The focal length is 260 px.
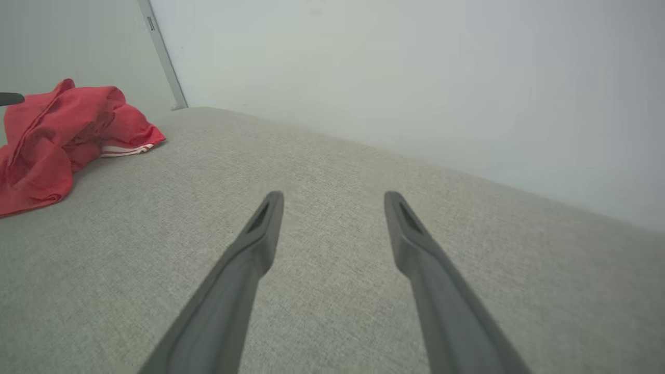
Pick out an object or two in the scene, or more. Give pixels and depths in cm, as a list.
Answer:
- garment (57,139): 28.5 cm

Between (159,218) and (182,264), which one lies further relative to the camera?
(159,218)

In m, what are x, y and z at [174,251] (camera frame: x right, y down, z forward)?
(-0.133, 0.056, 0.212)

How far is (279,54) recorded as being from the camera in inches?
21.93

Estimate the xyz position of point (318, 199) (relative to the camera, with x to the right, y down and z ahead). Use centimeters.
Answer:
(-1.3, 1.5, 26.0)

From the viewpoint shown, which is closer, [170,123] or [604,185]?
[604,185]

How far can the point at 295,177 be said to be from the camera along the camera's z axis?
29.3 centimetres

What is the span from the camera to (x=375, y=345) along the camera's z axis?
0.151 m

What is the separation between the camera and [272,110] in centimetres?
66.3

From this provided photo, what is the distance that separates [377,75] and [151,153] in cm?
38.7

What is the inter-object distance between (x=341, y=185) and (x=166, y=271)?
17.7 centimetres

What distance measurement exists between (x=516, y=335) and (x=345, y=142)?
0.300 metres

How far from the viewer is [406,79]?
1.421ft

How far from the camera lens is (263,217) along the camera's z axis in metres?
0.092

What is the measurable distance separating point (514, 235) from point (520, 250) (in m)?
0.017

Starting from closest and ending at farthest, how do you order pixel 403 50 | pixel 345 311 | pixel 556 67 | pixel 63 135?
pixel 345 311 < pixel 63 135 < pixel 556 67 < pixel 403 50

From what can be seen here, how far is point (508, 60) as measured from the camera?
34.2 centimetres

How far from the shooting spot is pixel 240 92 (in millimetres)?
697
